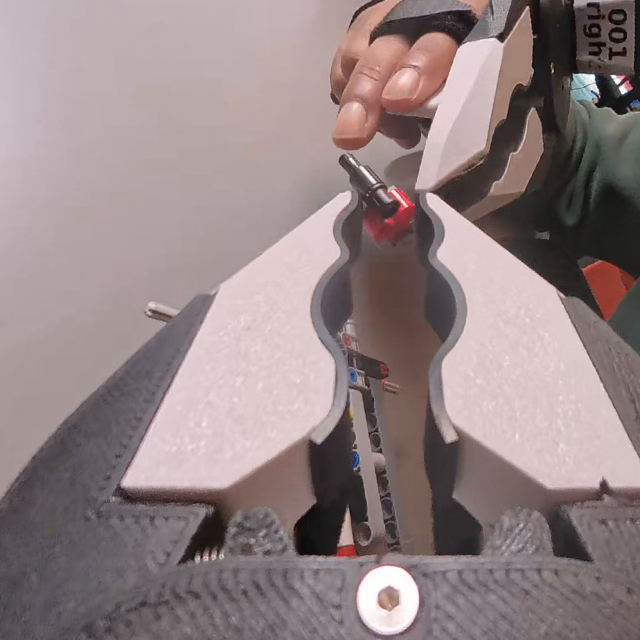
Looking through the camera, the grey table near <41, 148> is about 21.7cm away.
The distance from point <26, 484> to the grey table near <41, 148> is 18.4cm.
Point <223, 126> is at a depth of 28.6cm.
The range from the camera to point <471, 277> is 9.7cm.
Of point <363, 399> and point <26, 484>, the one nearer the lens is point <26, 484>.
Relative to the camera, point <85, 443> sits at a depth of 7.7cm.
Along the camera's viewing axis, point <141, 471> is 7.3cm out.
